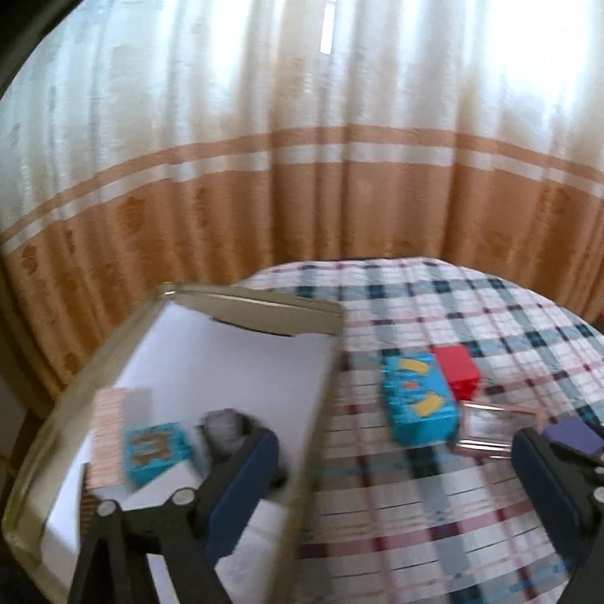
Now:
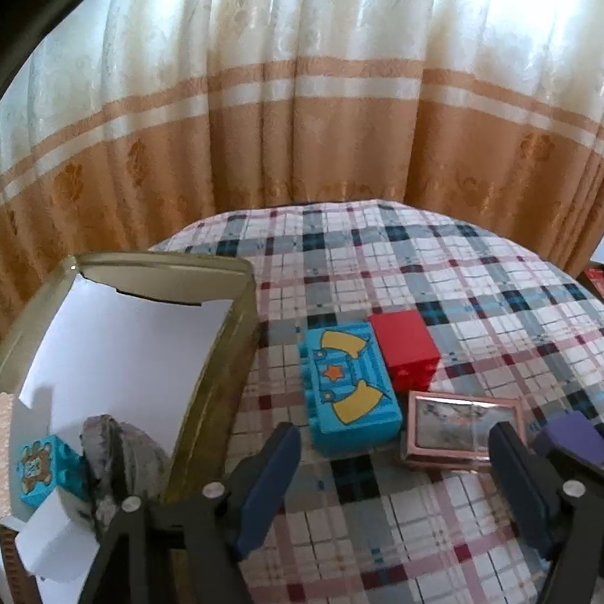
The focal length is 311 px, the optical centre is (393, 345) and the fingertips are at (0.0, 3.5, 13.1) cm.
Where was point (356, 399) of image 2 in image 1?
[428, 402]
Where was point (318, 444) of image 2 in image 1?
[398, 436]
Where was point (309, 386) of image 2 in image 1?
[393, 395]
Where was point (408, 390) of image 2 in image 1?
[460, 400]
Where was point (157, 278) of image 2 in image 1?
[252, 311]
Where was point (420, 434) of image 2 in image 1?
[470, 428]
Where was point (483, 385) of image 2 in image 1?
[511, 401]
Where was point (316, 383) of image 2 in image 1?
[399, 392]
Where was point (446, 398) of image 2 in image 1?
[487, 406]
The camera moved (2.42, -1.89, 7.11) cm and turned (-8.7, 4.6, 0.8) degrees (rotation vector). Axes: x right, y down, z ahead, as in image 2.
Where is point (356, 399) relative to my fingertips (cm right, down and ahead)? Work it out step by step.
Same point in image 1: (428, 402)
Lens distortion: small
With the camera's turn undone = (428, 402) rotated by (8.7, -4.6, -0.8) degrees = (403, 354)
Disparity in x = 403 - 356 = 47 px
Pixels from centre = 403 - 393 = 10 px
Depth = (focal length * move right - pixels from centre * move ahead) / disparity = (311 * 2.42 - 10 * 7.11) / 47 = (752.62 - 71.1) / 47 = 681.52 / 47 = 14.5 cm
Right of the camera = (x - centre x) * depth / focal length = (356 - 393) * 14.5 / 311 = -1.7 cm
Down from the camera = (y - centre y) * depth / focal length = (399 - 345) * 14.5 / 311 = 2.5 cm
From the fingertips = (right, down, depth) - fingertips = (-1.7, 2.5, 14.5) - (0.0, 3.5, 13.1) = (-1.7, -1.0, 1.4) cm
Would the fingertips close on that exact spot? no
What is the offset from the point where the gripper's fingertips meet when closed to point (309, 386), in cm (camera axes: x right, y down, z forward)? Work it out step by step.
Same point in image 1: (393, 395)
Lens distortion: small
With the camera's turn undone = (393, 395) rotated by (8.7, -4.6, -0.8) degrees = (368, 348)
Disparity in x = 368 - 309 = 59 px
Pixels from centre = 368 - 393 = -25 px
Depth = (focal length * move right - pixels from centre * move ahead) / disparity = (311 * 2.42 - (-25) * 7.11) / 59 = (752.62 - (-177.75)) / 59 = 930.37 / 59 = 15.8 cm
Right of the camera ≈ -4.4 cm
Down from the camera ≈ 2.2 cm
From the fingertips = (right, down, depth) - fingertips = (-4.4, 2.2, 15.8) - (0.0, 3.5, 13.1) = (-4.4, -1.3, 2.7) cm
Would the fingertips close on that exact spot? no
